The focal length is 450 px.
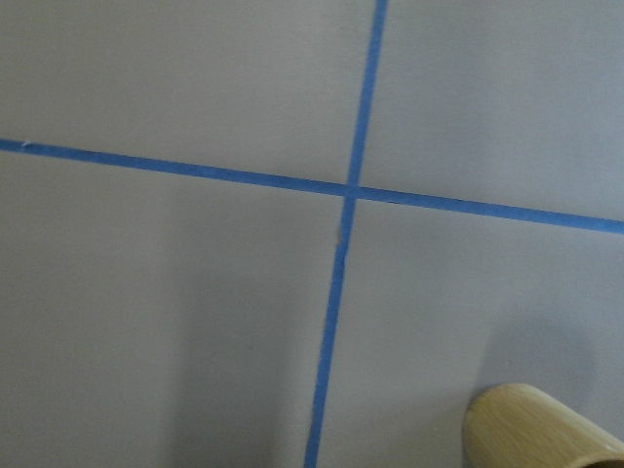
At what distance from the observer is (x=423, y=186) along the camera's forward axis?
1.221 feet

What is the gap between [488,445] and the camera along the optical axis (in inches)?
12.01

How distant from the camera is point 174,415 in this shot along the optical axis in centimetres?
37.0

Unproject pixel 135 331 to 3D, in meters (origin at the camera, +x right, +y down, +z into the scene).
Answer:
(-0.149, 0.083, 0.376)

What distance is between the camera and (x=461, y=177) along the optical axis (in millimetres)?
371

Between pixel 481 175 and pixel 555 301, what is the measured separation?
4.62 inches

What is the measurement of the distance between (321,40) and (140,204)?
207mm

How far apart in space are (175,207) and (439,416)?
0.905 feet

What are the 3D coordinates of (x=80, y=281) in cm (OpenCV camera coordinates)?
(-19.7, 4.1, 38.1)

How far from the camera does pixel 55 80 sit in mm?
395

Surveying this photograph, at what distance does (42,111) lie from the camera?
1.290 ft

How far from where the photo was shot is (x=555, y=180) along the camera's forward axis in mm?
367

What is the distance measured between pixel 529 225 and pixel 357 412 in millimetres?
206

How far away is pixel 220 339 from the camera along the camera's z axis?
1.222 feet

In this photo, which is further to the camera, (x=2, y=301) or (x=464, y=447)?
(x=2, y=301)

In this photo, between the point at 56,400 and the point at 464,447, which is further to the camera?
the point at 56,400

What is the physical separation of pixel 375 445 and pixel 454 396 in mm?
74

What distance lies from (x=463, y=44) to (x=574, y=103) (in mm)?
103

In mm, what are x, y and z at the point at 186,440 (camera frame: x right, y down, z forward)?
(-103, 170, 368)

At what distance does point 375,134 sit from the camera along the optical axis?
14.84 inches
